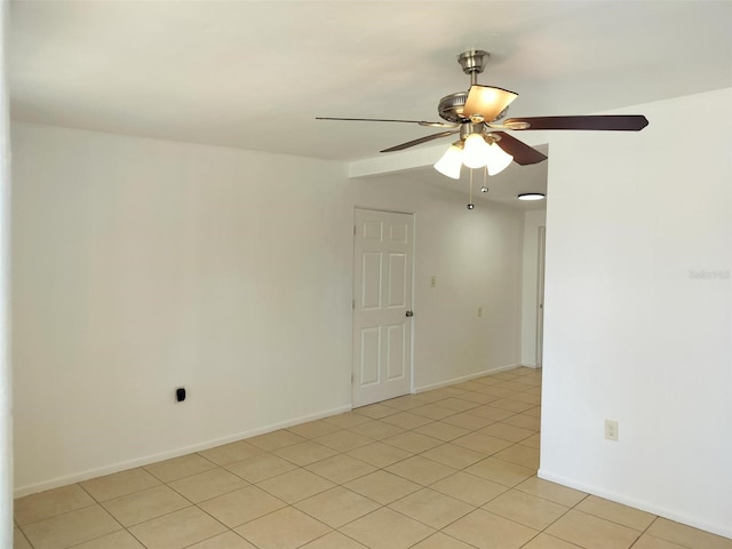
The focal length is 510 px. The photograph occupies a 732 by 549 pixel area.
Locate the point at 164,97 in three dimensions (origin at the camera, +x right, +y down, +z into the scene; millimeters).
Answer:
(-1074, -940, 2699)

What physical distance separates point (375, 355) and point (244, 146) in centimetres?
241

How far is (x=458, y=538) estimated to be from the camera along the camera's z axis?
2.64 metres

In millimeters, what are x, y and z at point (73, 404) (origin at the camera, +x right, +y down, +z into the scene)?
(-1893, 841, 3287)

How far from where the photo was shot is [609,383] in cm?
308

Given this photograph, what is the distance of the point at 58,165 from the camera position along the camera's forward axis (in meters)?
3.21

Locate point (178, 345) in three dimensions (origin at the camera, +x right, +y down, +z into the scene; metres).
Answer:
(-1.38, 0.53, 3.74)

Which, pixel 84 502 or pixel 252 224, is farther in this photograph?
pixel 252 224

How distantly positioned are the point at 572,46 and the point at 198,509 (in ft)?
9.95

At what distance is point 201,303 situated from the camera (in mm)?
3840

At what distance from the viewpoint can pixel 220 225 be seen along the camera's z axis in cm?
392

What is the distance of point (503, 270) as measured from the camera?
22.5 ft

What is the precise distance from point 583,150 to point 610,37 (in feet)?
4.30

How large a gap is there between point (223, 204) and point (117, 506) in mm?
2162

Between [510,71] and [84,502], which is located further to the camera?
[84,502]

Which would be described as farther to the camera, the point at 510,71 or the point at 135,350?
the point at 135,350

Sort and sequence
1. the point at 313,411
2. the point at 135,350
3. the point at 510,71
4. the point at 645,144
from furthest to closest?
the point at 313,411 > the point at 135,350 > the point at 645,144 > the point at 510,71

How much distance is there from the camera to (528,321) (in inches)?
281

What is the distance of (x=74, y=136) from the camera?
3268 millimetres

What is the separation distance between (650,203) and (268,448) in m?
3.12

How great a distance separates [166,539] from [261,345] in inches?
69.4

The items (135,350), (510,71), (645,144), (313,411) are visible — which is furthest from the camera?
(313,411)

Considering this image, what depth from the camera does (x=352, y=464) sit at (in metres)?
3.61
